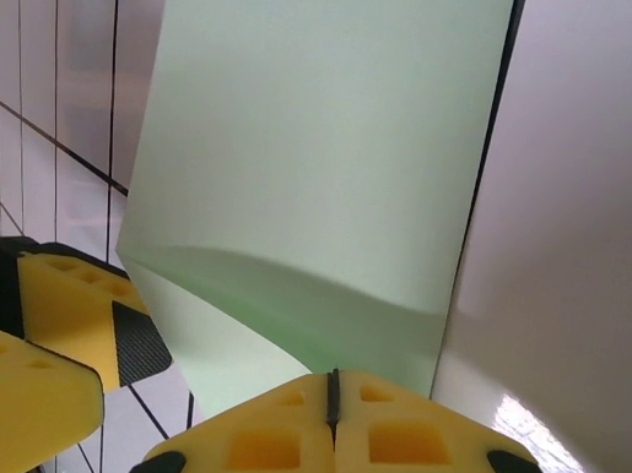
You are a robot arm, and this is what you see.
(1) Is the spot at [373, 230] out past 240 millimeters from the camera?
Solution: No
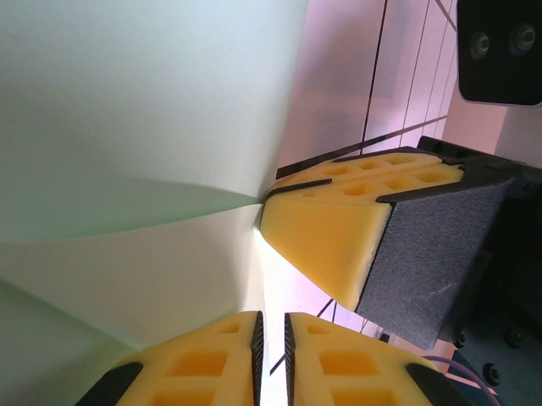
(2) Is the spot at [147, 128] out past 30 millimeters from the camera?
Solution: Yes
